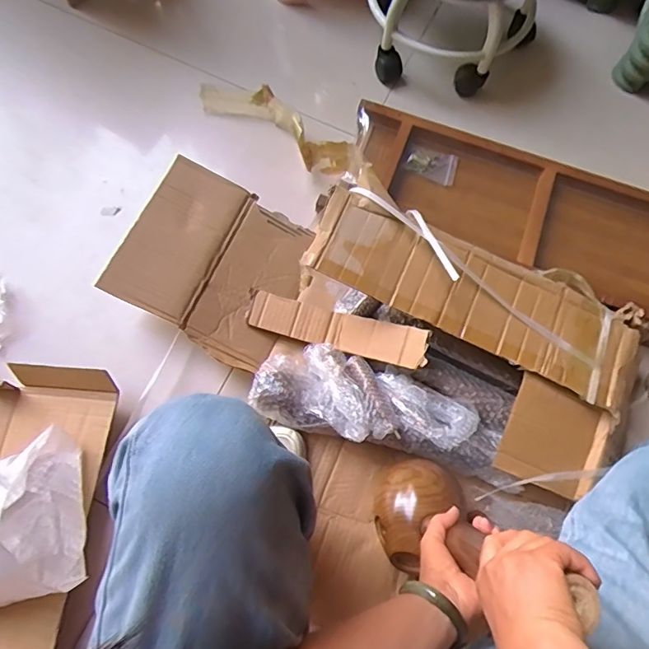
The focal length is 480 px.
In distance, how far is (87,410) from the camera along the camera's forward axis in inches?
29.22

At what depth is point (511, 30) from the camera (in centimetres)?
101.7

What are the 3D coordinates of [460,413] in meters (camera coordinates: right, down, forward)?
(0.198, 0.128, 0.695)

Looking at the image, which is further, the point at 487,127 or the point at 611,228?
the point at 487,127

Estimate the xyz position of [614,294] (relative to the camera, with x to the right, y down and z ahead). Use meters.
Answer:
(0.491, -0.051, 0.812)

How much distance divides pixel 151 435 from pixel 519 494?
605 mm

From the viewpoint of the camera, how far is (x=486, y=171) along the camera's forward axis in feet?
2.923

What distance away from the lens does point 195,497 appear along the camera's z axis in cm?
28.1

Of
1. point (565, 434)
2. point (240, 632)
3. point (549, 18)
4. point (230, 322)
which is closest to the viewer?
point (240, 632)

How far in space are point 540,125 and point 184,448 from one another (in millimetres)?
1032

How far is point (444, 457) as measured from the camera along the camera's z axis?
0.714 m

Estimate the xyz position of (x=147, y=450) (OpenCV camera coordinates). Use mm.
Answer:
(-112, 80, 305)

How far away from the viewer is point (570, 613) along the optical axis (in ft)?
1.119

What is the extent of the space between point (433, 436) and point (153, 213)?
552 mm

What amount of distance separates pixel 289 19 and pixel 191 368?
847mm

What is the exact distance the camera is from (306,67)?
3.801ft

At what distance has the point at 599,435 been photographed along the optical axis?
0.695 meters

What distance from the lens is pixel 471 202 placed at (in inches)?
34.30

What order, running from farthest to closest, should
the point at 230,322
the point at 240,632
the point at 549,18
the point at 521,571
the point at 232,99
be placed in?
the point at 549,18, the point at 232,99, the point at 230,322, the point at 521,571, the point at 240,632

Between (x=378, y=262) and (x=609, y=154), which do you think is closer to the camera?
(x=378, y=262)

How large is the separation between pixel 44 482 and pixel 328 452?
420mm

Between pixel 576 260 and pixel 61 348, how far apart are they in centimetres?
90.4
